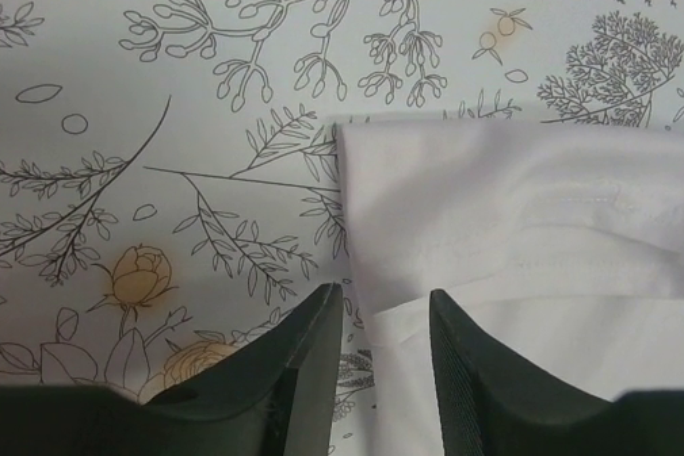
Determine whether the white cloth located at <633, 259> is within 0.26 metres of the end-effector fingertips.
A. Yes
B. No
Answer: A
